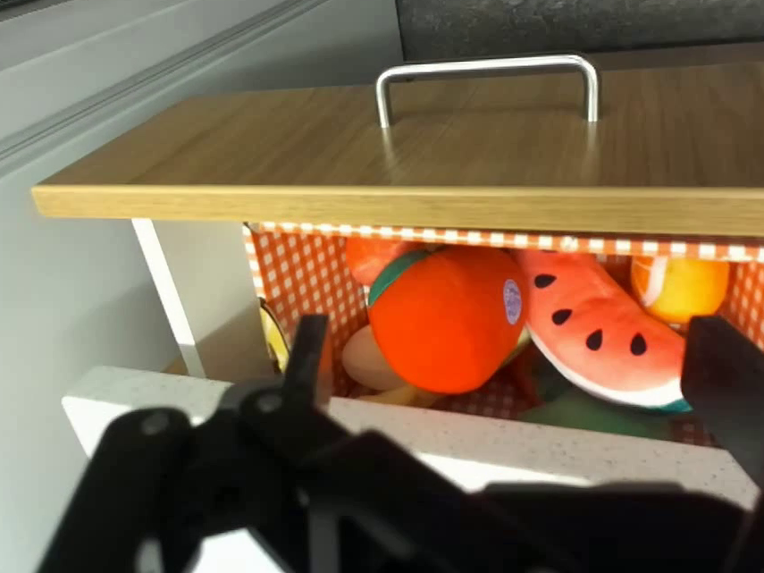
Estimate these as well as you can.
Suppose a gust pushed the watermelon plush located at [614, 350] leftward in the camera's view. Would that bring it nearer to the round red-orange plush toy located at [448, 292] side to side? yes
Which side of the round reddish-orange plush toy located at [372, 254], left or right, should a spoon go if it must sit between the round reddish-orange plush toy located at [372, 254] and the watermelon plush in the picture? right
